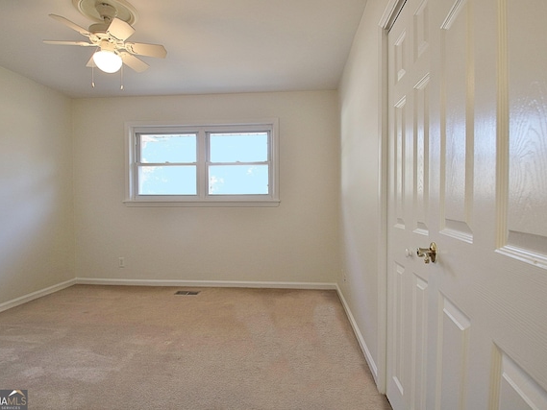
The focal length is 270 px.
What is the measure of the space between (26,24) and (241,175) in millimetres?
2427

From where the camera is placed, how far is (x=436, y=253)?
3.07 ft

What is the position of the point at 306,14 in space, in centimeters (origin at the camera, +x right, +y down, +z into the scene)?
(25, -147, 206)

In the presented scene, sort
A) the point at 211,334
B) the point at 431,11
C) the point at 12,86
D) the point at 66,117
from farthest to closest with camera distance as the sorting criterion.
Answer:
the point at 66,117, the point at 12,86, the point at 211,334, the point at 431,11

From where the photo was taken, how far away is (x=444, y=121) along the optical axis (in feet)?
2.87

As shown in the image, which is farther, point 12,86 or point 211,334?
point 12,86

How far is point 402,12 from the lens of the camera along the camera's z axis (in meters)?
1.29

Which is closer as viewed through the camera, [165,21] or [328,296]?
[165,21]

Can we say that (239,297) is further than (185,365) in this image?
Yes

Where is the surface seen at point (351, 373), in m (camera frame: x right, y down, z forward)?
(0.52, 1.13, 1.78)

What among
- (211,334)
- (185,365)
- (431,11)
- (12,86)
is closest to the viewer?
(431,11)

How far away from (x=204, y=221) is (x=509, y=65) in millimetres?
3470

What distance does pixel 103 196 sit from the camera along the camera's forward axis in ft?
12.3

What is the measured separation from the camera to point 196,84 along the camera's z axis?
332cm

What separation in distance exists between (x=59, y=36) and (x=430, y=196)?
10.3 feet

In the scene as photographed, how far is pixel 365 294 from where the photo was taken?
1.96 metres

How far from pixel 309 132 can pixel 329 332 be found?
7.85ft

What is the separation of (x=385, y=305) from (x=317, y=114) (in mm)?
2652

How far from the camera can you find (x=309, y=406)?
1499 millimetres

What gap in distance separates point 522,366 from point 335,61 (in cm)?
289

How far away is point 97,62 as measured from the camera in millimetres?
1918

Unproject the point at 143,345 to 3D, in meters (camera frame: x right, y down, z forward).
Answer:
(-1.05, 1.13, 2.15)

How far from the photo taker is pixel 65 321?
2.61 metres
